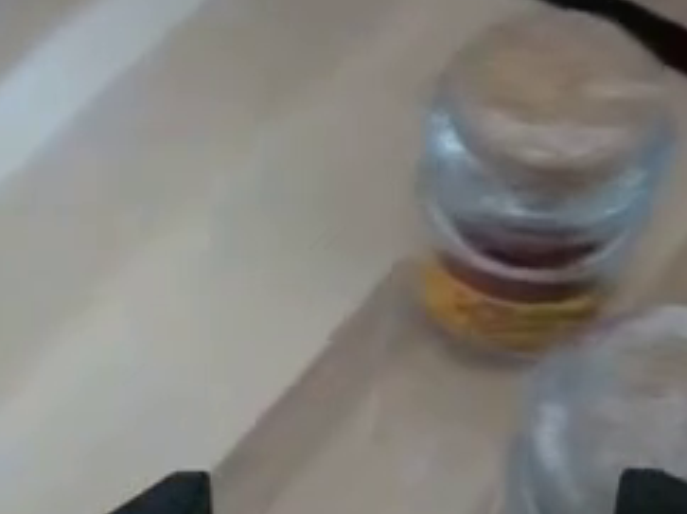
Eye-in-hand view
(1) Judging by the image, how wide do you think the small cork-topped jar near (549, 123) is?
Options: 3.8 centimeters | 7.9 centimeters
Solution: 3.8 centimeters
(2) The small cork-topped jar near (549, 123) — how long is it?
Options: 6.2 centimeters | 4.0 centimeters | 2.6 centimeters | 1.7 centimeters
Solution: 6.2 centimeters
(3) How far away does the small cork-topped jar near (549, 123) sit from the point where this was shot?
Options: 25.1 centimeters | 46.6 centimeters | 13.5 centimeters | 7.3 centimeters
Solution: 13.5 centimeters
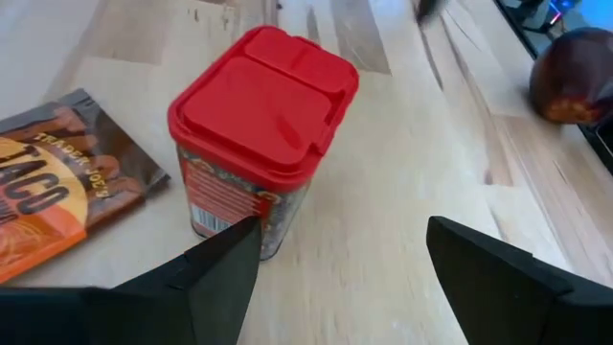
(4) Judging by the image, how wide do you think the lid is?
Options: 4.5 centimeters | 20.9 centimeters | 2.1 centimeters | 9.7 centimeters
Solution: 4.5 centimeters
(5) How far away does the lid sit from the point where this was shot?
Options: 35.0 centimeters | 18.2 centimeters | 9.4 centimeters | 67.5 centimeters
Solution: 9.4 centimeters
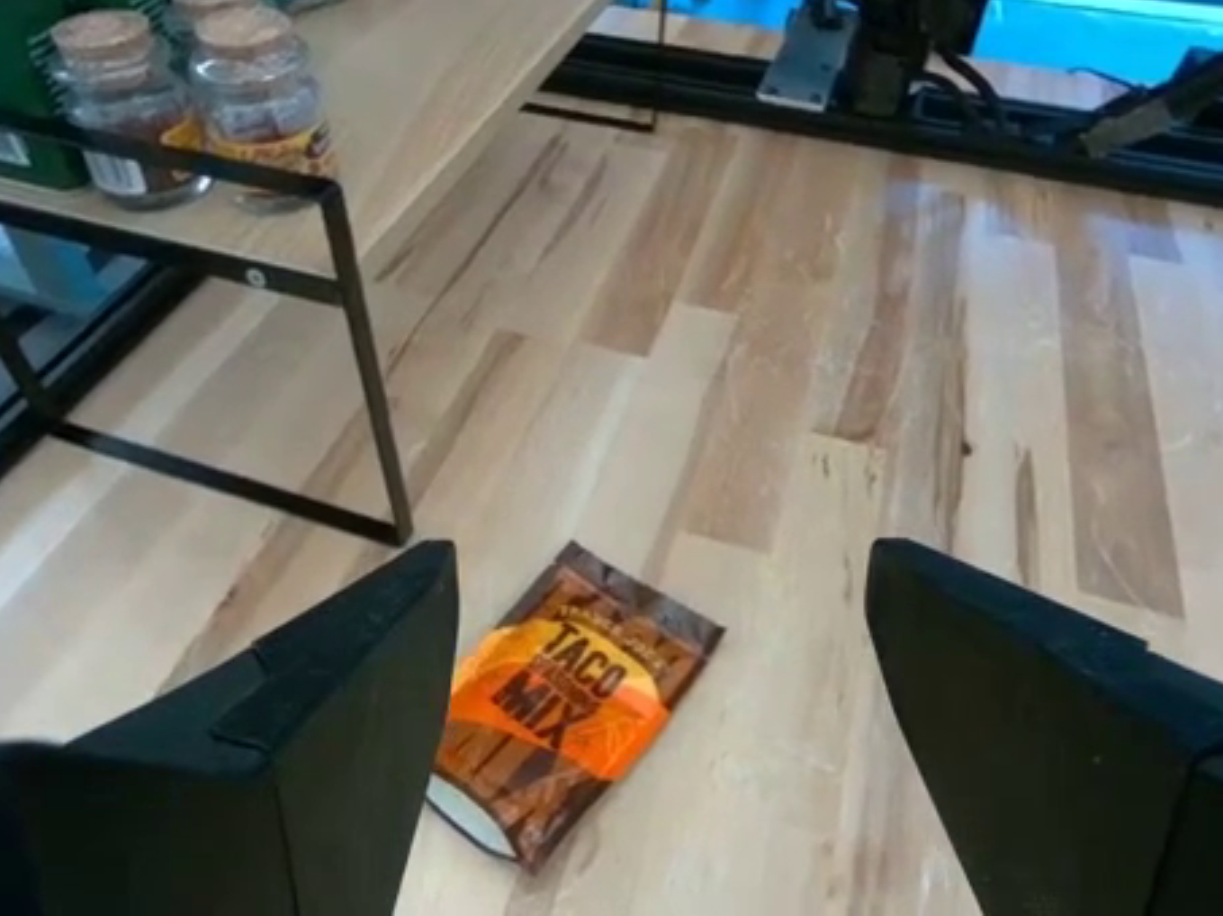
(6) Judging by the image, how wide do you think the packet near (573, 682) is?
Options: 2.4 centimeters | 4.2 centimeters | 7.4 centimeters
Solution: 7.4 centimeters
(7) How far away does the packet near (573, 682) sit from the point where this was shot?
Options: 34.1 centimeters | 70.7 centimeters | 16.5 centimeters
Solution: 34.1 centimeters
